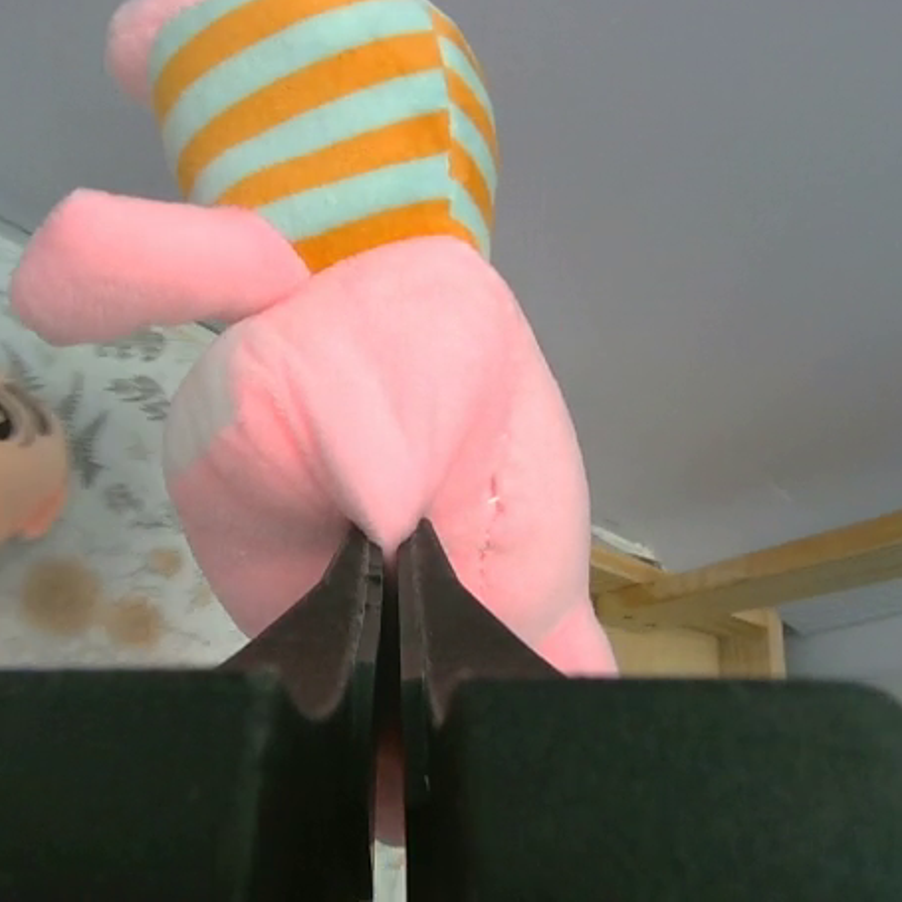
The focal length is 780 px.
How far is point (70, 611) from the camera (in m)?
0.403
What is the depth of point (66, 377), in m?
0.448
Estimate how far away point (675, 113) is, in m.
0.313
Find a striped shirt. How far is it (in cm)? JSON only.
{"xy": [324, 104], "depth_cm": 16.0}
